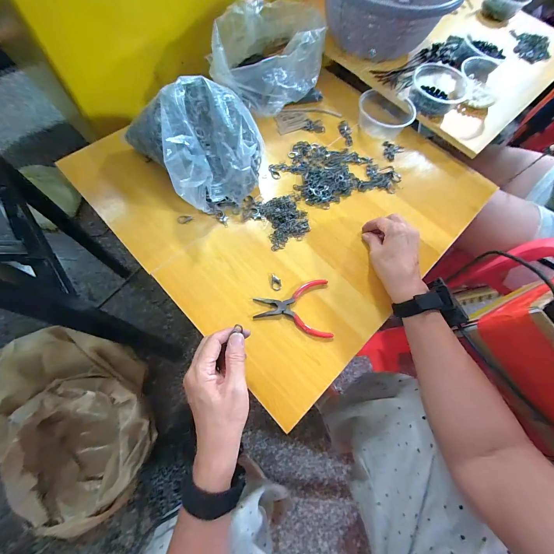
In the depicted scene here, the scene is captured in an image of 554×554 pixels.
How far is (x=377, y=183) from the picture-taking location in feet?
1.604

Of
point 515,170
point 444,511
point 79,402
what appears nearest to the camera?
point 444,511

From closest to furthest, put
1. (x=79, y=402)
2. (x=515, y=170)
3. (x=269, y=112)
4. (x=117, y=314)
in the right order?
(x=269, y=112) < (x=515, y=170) < (x=79, y=402) < (x=117, y=314)

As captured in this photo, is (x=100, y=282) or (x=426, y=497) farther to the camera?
(x=100, y=282)

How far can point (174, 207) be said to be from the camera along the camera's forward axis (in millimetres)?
441

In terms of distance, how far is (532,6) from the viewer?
1186 millimetres

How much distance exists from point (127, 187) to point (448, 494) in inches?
25.62

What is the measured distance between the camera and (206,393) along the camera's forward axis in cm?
25.7

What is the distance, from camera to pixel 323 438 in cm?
77.1

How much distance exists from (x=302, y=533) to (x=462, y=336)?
2.278ft

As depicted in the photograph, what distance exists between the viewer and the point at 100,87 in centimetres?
52.7

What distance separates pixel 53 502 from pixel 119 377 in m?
0.335

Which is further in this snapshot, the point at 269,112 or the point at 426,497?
the point at 269,112

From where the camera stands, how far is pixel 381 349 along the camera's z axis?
28.98 inches

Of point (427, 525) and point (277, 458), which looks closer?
point (427, 525)

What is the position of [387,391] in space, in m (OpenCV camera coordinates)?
(0.196, 0.202, 0.459)

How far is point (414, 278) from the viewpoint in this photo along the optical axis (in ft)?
1.163

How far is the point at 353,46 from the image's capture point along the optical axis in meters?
0.569

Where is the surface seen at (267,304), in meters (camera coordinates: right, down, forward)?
(-0.013, 0.040, 0.381)

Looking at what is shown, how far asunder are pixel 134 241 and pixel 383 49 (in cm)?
65.5

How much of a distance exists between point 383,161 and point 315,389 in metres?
0.447

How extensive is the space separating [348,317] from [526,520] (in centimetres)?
24.9

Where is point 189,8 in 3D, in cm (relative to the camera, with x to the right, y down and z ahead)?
(-20.1, -61.7, 59.7)
